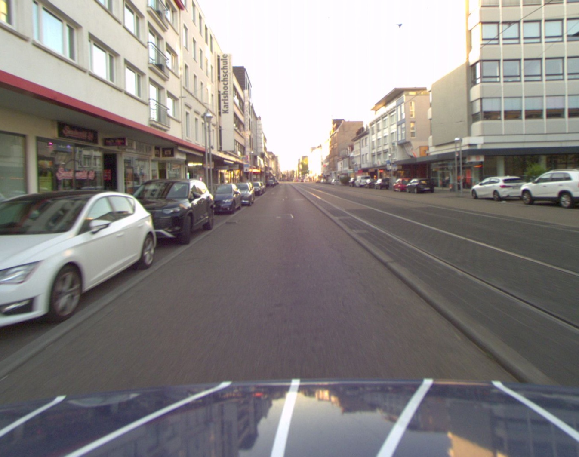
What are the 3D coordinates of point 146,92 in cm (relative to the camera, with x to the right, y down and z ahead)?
(-696, -667, 1860)

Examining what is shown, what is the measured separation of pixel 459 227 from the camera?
11366mm

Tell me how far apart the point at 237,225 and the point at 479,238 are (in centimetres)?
848

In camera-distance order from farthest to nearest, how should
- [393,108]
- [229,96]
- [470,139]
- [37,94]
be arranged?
[393,108], [229,96], [470,139], [37,94]

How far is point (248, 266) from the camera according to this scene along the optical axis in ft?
25.8

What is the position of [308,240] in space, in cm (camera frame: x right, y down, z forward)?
(52, 29, 1064)

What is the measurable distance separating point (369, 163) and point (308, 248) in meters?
67.3

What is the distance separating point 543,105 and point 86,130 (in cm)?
3467

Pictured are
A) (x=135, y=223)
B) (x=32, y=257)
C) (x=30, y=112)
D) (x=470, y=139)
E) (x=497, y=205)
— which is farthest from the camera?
(x=470, y=139)

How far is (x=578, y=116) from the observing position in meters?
31.5

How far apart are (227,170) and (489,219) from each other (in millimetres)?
33405

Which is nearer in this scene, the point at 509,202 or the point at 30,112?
the point at 30,112

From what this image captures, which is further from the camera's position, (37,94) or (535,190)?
(535,190)

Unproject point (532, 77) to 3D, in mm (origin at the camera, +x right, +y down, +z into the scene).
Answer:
(21830, -13575, 33406)

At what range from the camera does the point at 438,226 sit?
1177 cm

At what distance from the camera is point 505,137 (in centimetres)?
3218

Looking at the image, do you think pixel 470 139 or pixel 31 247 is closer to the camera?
pixel 31 247

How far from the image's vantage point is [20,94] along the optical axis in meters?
7.35

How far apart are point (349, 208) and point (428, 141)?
3811 cm

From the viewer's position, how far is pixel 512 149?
30.9 metres

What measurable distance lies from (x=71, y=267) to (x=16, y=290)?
0.65 m

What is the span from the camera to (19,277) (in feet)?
13.3

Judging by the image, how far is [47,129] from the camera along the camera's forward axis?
1093 cm
